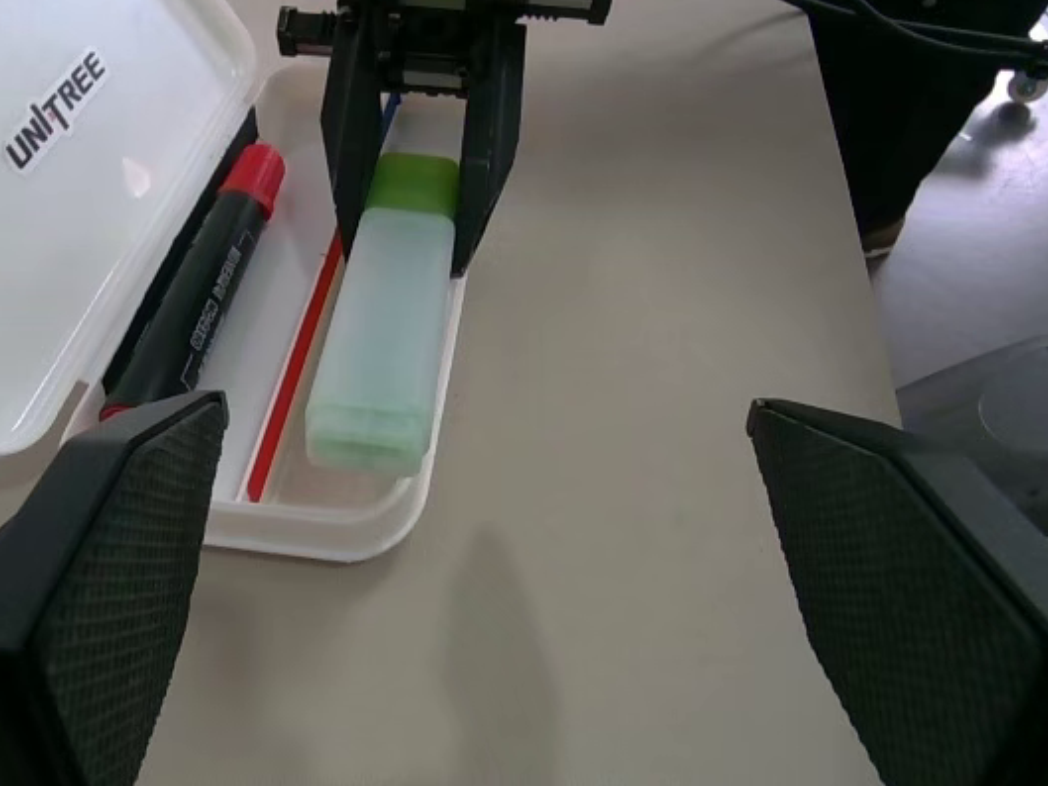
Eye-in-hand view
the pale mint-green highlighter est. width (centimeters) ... 3
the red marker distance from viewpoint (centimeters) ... 21
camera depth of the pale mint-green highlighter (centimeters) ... 18
